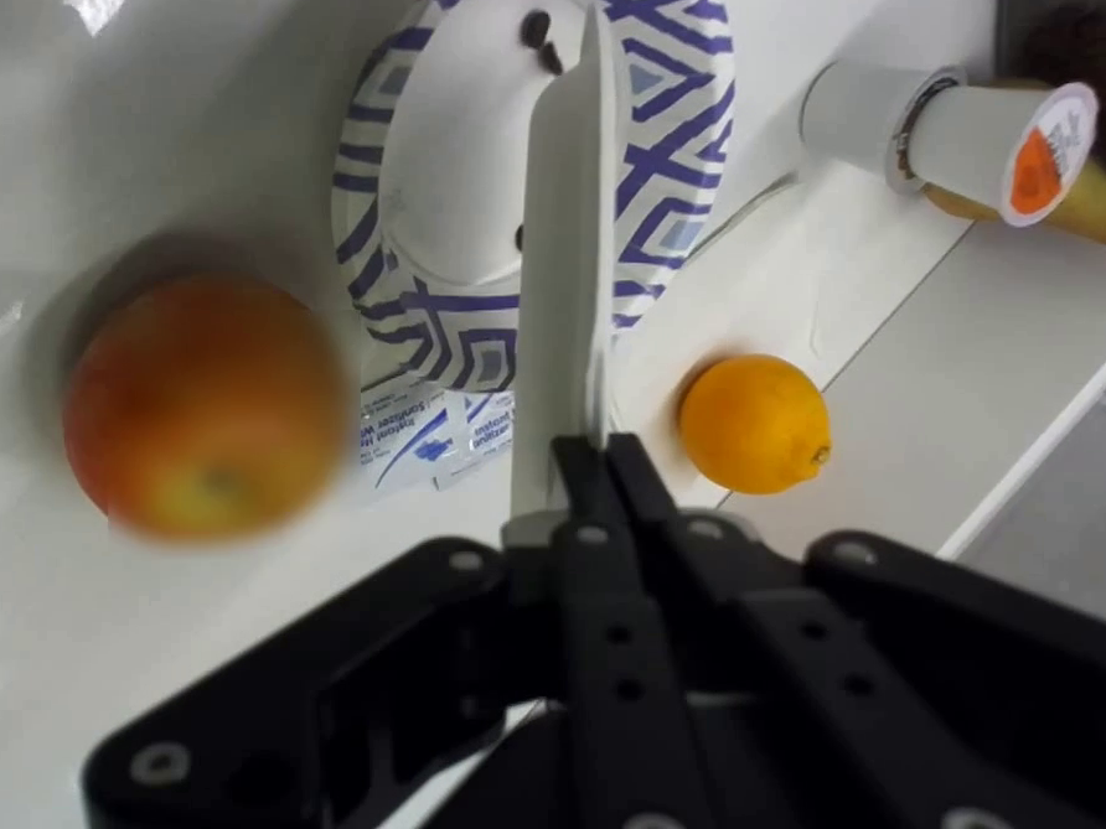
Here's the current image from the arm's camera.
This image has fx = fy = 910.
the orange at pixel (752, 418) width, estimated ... 66 millimetres.
